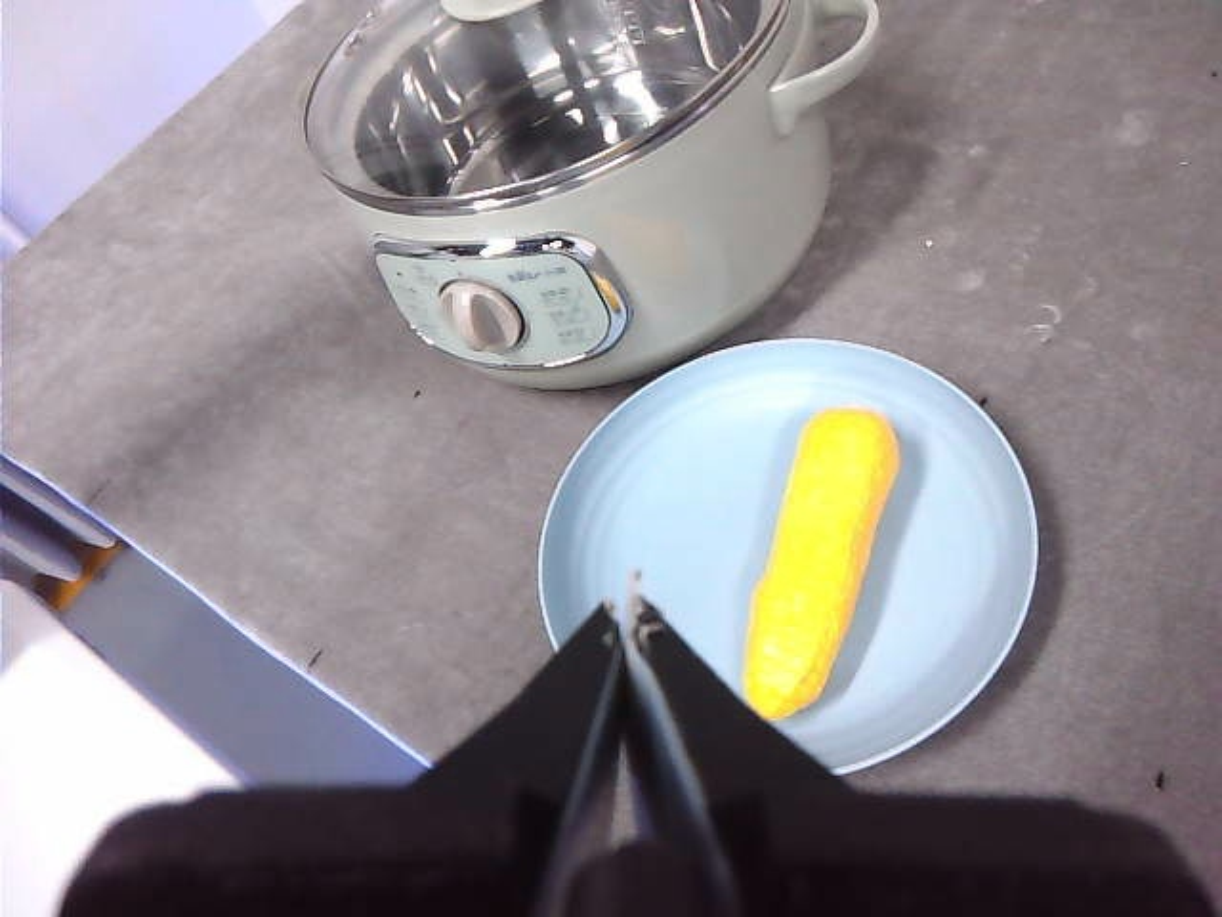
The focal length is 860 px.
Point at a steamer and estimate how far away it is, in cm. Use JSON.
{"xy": [652, 211], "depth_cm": 35.5}
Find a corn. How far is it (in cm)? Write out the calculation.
Pixel: (820, 553)
Opposite edges: (771, 550), (863, 577)
Size in the image = sqrt((863 - 771)^2 + (577 - 550)^2) = 96 px
True size ≈ 3.6 cm
Depth = focal length * true size / size in the image = 860 * 3.6 / 96 = 32.2 cm
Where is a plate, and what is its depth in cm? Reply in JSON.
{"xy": [611, 476], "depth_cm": 40.5}
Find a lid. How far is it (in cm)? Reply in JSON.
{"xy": [554, 94], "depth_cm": 50.2}
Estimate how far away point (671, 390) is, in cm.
41.3
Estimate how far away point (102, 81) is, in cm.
127.7
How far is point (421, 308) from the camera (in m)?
0.402
